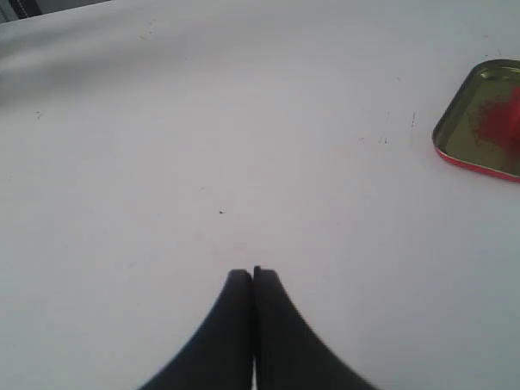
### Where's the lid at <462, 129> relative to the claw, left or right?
Right

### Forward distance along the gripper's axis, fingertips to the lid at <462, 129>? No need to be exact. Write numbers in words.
Twenty-two centimetres

